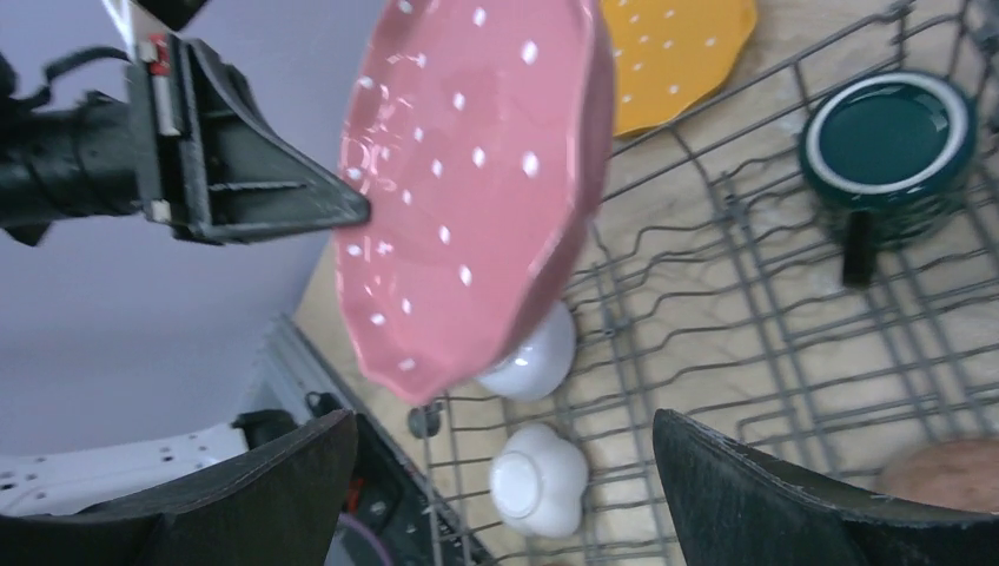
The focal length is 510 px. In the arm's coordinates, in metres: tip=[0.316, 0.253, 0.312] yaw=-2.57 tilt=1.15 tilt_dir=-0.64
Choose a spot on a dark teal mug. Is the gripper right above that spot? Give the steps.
Dark teal mug: at (890, 135)
Going straight down, the gripper lands at: (748, 429)
Offset right in the image ≈ 0.115 m
Offset up in the image ≈ 0.152 m
Image right, in the arm's axes = (cos(yaw), sin(yaw)) = (cos(-2.57), sin(-2.57)) = (-0.841, -0.541)
Image up, in the arm's axes = (-sin(yaw), cos(yaw)) = (0.541, -0.841)
Move = offset right × image right + offset up × image up = 0.115 × (-0.841, -0.541) + 0.152 × (0.541, -0.841) = (-0.014, -0.190) m
New position = tip + move = (0.316, 0.253) + (-0.014, -0.190) = (0.302, 0.063) m
Length of the move = √((-0.014)² + (-0.190)²) = 0.191 m
Lined up (within 0.02 m)? 0.191 ≥ 0.02, so no
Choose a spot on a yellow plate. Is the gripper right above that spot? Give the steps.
Yellow plate: at (681, 38)
Going straight down, the gripper lands at: (748, 429)
Offset right in the image ≈ -0.008 m
Offset up in the image ≈ 0.344 m
Image right, in the arm's axes = (cos(yaw), sin(yaw)) = (cos(-2.57), sin(-2.57)) = (-0.841, -0.541)
Image up, in the arm's axes = (-sin(yaw), cos(yaw)) = (0.541, -0.841)
Move = offset right × image right + offset up × image up = -0.008 × (-0.841, -0.541) + 0.344 × (0.541, -0.841) = (0.193, -0.285) m
New position = tip + move = (0.316, 0.253) + (0.193, -0.285) = (0.509, -0.032) m
Length of the move = √(0.193² + (-0.285)²) = 0.344 m
Lined up (within 0.02 m)? 0.344 ≥ 0.02, so no
